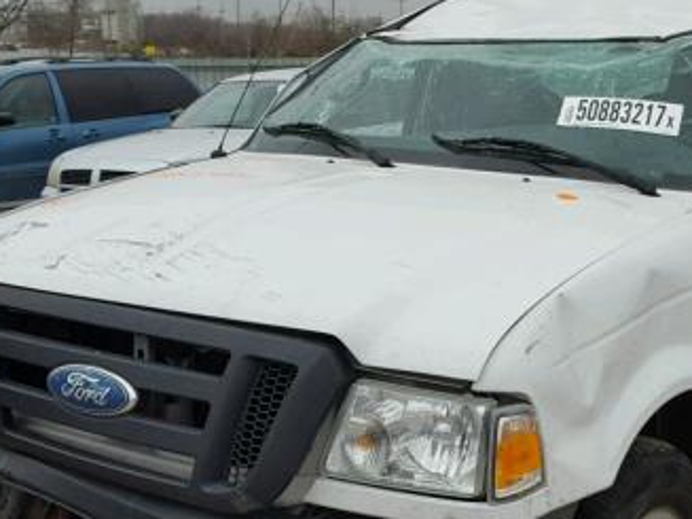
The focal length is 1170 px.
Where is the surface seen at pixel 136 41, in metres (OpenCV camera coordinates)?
(-3.34, -3.49, 19.55)

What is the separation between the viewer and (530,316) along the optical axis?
2385mm

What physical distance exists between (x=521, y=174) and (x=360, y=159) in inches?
22.4

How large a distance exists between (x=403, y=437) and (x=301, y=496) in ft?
0.85

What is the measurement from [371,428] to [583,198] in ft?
3.71

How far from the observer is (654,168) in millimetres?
3367

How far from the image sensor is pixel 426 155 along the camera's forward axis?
369 cm

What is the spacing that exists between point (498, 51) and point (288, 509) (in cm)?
202

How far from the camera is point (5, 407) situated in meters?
2.92

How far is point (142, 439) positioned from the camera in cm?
258

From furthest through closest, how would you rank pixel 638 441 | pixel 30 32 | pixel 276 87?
pixel 30 32 > pixel 276 87 > pixel 638 441

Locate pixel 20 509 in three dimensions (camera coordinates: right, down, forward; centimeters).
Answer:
(-83, 64, 304)

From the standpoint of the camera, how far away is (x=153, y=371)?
2.55 m

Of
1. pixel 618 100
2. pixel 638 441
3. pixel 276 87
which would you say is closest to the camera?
pixel 638 441

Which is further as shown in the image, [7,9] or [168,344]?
[7,9]

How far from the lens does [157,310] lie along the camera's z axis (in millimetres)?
2603

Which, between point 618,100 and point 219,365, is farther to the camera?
point 618,100

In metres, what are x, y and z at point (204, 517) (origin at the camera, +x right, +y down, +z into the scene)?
(-0.30, 0.56, 2.54)

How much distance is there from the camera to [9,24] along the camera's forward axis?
5291 centimetres

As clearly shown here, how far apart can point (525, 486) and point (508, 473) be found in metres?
0.05

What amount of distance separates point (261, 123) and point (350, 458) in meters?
2.10

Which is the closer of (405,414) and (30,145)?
(405,414)

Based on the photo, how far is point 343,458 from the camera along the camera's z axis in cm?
238
